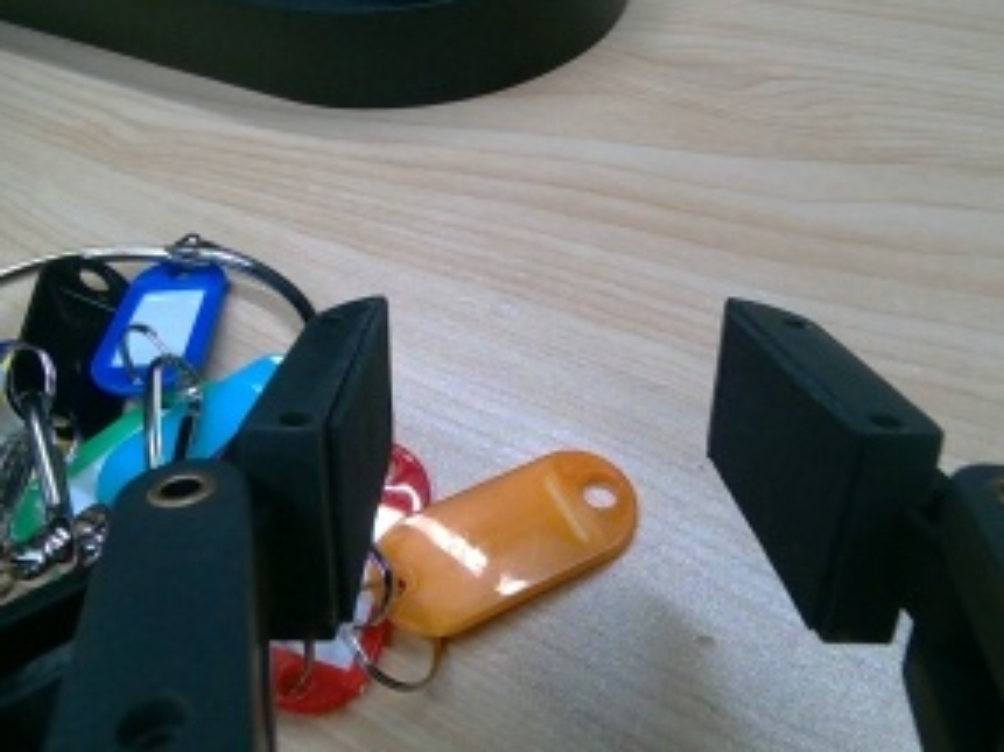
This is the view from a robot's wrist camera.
The orange tag — how wide is it in reality? [inches]
0.8

Determine the length of the orange tag. [inches]
1.7

Tell me how far into the scene the orange tag sits, measured from the camera. [inches]
5.0

